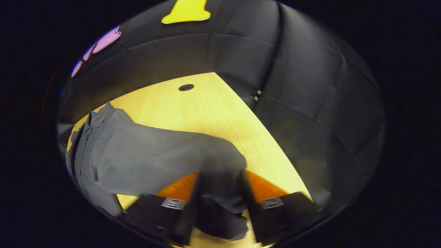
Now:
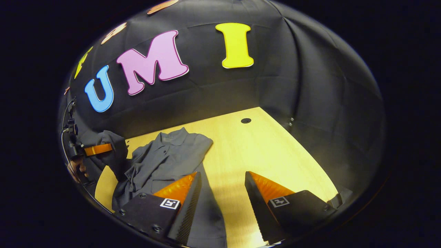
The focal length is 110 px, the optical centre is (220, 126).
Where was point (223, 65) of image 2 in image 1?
[163, 21]
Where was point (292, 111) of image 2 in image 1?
[260, 82]
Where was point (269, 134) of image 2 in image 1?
[210, 108]
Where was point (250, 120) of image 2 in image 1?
[192, 86]
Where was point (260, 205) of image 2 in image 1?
on the gripper
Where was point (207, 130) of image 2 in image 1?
[132, 103]
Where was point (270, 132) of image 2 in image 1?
[214, 105]
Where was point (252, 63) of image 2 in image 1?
[207, 17]
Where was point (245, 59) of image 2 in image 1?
[199, 13]
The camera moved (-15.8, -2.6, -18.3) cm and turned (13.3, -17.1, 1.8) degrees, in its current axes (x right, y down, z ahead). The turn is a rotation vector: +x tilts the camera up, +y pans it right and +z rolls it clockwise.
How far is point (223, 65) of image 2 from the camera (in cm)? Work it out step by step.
Same point in image 1: (163, 21)
Lens distortion: too large to triangulate
Depth ≈ 47.5 cm
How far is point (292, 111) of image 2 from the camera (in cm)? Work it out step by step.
Same point in image 1: (260, 82)
Lens distortion: too large to triangulate
Depth ≈ 67.0 cm
